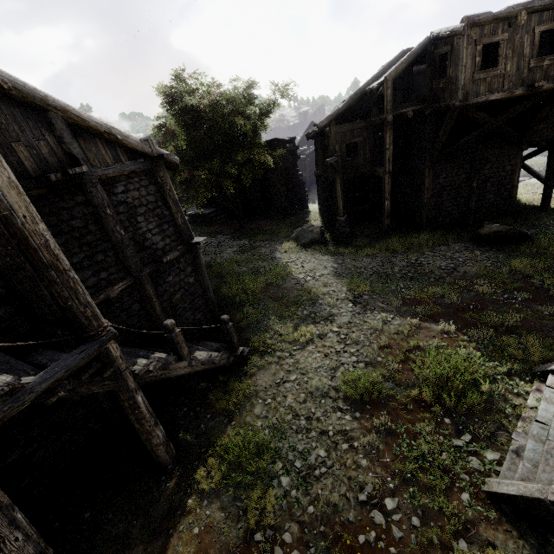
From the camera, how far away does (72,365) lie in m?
4.68

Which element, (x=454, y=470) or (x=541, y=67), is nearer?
(x=454, y=470)

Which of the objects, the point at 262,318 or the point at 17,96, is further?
the point at 262,318

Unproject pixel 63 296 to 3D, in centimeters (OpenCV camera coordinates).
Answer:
(-358, 33, 465)

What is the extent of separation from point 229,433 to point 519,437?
6.50m

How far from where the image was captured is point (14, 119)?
578 cm

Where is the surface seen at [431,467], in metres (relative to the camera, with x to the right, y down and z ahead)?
(3.10, 3.83, 5.55)

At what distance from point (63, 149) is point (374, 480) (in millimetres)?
10023

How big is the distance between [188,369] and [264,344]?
11.5 feet

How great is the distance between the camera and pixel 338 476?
19.1 ft

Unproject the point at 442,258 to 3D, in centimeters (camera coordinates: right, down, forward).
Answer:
(812, -91, 1356)

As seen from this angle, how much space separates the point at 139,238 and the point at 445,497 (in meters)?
9.52

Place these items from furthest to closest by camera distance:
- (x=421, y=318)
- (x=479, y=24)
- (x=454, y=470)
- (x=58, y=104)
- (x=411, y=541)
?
1. (x=479, y=24)
2. (x=421, y=318)
3. (x=58, y=104)
4. (x=454, y=470)
5. (x=411, y=541)

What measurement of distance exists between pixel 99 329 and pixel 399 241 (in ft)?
48.6

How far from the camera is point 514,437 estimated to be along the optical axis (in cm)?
584

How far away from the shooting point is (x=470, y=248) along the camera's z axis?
46.0 feet

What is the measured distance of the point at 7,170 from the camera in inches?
157

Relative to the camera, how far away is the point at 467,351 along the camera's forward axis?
8.03 m

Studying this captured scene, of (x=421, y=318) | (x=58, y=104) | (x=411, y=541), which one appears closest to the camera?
(x=411, y=541)

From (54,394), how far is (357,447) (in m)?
5.99

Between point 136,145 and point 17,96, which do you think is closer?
point 17,96

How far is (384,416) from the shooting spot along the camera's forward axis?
22.3 feet

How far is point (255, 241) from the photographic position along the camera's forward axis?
1942 centimetres
